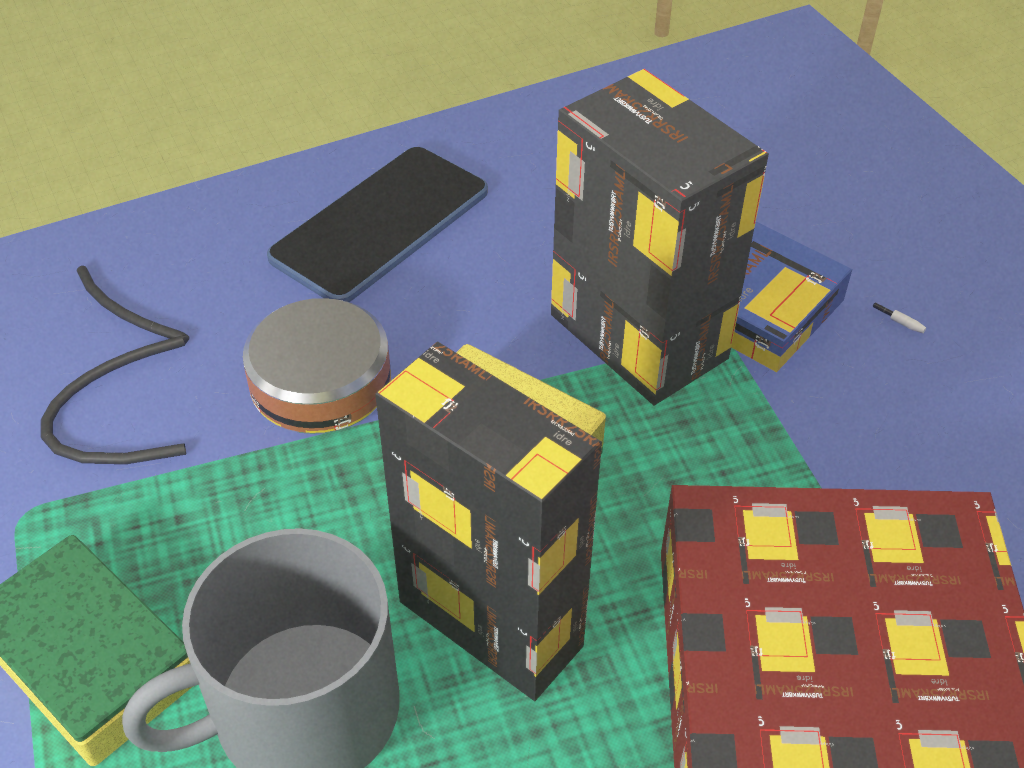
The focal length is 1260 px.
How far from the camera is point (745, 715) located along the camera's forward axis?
553 millimetres

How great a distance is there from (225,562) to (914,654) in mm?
318

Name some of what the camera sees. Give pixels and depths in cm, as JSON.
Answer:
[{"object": "box", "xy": [785, 297], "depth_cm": 77.6}, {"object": "plug", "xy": [901, 318], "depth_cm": 79.6}]

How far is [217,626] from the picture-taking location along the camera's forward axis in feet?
1.967

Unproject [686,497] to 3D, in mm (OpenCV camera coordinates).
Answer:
(87, 57, 632)

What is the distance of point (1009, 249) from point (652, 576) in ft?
1.206

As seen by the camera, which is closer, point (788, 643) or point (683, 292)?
point (788, 643)

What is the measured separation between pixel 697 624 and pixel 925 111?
1.756 ft

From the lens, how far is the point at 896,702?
557mm

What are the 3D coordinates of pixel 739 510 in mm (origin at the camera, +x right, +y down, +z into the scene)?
(113, 63, 627)

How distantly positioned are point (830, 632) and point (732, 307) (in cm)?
22.6

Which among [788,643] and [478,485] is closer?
[478,485]

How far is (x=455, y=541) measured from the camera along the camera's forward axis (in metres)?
0.574

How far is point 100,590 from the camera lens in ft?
2.066

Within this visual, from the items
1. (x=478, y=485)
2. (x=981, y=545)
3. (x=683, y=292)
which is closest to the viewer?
(x=478, y=485)

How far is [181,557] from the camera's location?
0.681 m

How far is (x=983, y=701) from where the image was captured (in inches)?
21.97

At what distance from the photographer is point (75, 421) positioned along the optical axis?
74.5 centimetres
